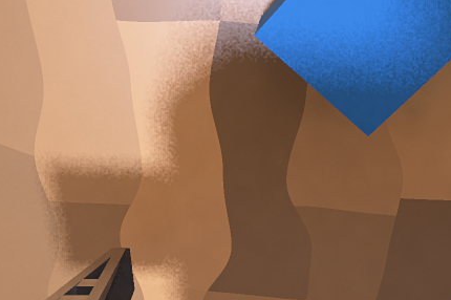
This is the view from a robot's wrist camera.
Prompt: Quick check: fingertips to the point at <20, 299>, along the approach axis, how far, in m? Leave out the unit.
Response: 0.009

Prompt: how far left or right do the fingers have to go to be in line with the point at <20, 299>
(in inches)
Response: left: 2.5

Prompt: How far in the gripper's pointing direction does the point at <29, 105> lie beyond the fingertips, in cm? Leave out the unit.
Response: 0.8

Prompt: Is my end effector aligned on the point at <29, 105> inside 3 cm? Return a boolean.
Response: False

